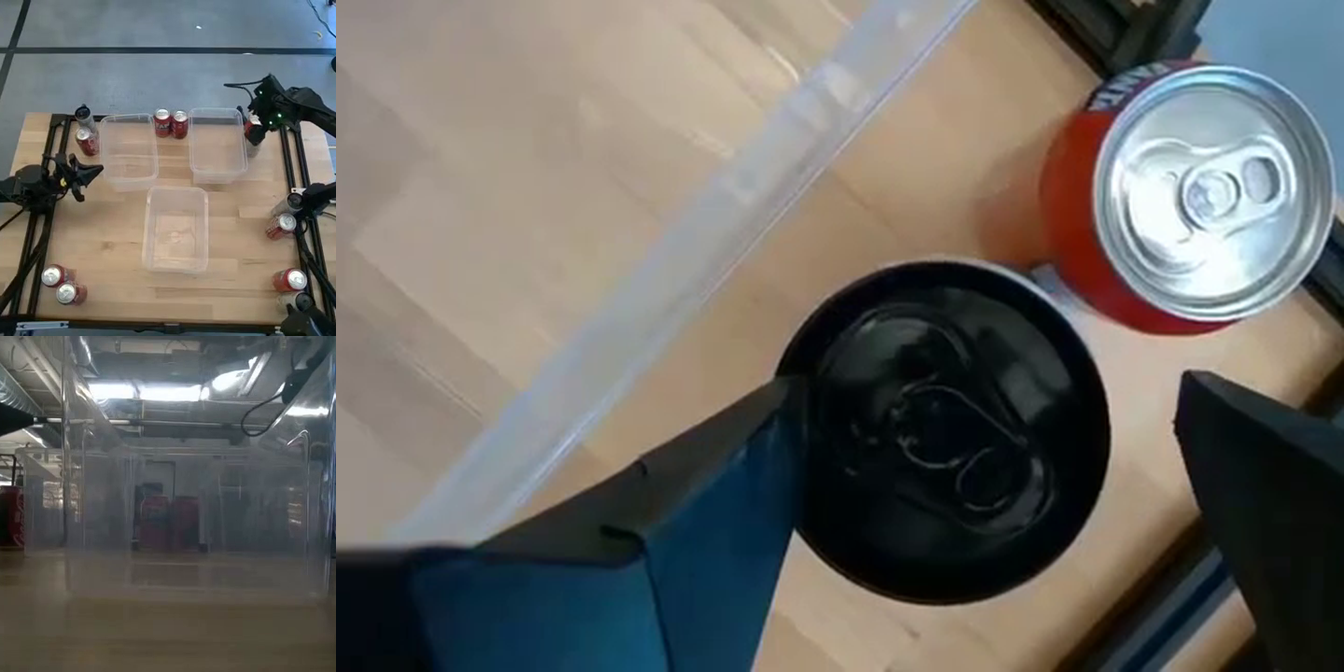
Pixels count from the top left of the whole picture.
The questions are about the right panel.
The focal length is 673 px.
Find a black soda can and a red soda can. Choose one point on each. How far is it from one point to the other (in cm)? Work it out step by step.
Black soda can: pixel (945, 431), depth: about 11.0 cm
Red soda can: pixel (1207, 189), depth: about 13.9 cm
Gap in the image plane: about 7.1 cm
Depth gap = 13.9 - 11.0 = 2.9 cm
Straight-line distance = sqrt(gap in the image plane^2 + depth gap^2) = sqrt(7.1^2 + 2.9^2) = 7.7 cm
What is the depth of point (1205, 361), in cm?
26.8
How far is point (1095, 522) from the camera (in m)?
0.269
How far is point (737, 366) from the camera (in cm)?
25.6
